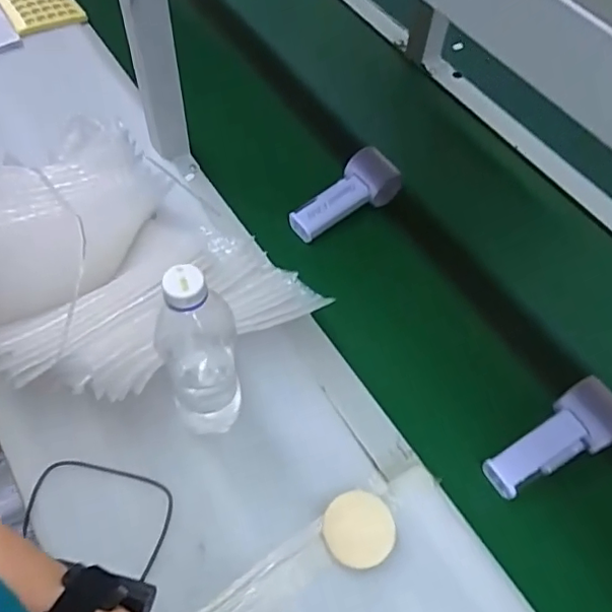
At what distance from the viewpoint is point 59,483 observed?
0.55 metres

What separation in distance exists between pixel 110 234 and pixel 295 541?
14.62 inches

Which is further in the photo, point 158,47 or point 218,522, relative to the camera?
point 158,47

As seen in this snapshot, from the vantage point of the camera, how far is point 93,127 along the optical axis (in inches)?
26.07

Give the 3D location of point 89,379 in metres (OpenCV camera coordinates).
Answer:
(-0.187, 0.063, 0.499)

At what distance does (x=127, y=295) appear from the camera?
1.786 ft

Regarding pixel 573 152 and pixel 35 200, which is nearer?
pixel 35 200

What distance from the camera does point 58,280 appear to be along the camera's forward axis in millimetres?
567

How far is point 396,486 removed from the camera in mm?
556

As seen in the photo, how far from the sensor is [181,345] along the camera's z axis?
0.51 meters

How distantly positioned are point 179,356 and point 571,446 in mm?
386

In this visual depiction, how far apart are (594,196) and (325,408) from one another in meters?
0.50

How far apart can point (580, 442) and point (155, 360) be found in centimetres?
41.2

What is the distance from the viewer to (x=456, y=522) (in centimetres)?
53.5

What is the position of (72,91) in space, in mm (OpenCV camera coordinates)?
(-380, -348, 935)

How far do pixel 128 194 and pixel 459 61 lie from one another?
2.095 ft

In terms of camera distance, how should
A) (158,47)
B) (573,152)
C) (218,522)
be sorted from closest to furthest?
(218,522), (158,47), (573,152)

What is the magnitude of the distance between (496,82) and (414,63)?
165 mm

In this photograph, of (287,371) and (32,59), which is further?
(32,59)

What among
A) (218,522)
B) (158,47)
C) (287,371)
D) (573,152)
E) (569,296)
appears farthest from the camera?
(573,152)

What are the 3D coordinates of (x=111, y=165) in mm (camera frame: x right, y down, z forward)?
(-203, -146, 598)

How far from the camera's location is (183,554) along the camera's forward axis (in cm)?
52.6

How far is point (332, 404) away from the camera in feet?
1.97
